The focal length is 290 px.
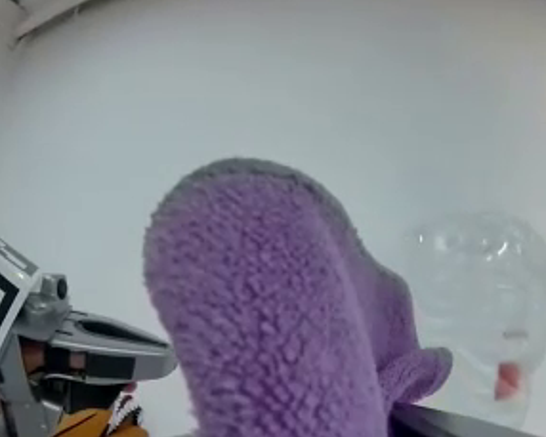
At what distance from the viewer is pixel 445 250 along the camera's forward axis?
0.336 meters

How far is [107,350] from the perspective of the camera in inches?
8.64

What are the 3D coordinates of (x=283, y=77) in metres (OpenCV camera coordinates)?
(0.019, -0.533, 1.077)

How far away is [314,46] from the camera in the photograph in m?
1.072

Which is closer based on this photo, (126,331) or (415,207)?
(126,331)

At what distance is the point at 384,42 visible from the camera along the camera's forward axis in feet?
3.227

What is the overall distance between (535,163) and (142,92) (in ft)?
5.276

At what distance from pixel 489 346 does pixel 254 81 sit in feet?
3.753

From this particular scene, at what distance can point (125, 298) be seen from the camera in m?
1.090

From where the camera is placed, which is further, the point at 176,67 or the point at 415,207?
the point at 176,67

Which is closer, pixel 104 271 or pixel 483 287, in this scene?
pixel 483 287

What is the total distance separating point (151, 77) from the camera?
130.8 centimetres

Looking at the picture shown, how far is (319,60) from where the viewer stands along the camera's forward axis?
104.8cm

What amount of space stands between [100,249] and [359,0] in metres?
1.459

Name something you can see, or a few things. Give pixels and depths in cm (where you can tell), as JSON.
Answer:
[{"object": "cloth", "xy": [289, 382]}, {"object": "bottle", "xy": [483, 304], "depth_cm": 29.3}]

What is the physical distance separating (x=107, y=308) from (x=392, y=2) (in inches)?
65.69

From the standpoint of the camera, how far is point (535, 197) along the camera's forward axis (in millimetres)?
681

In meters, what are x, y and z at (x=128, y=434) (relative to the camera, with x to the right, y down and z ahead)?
(-0.583, 0.743, 0.899)
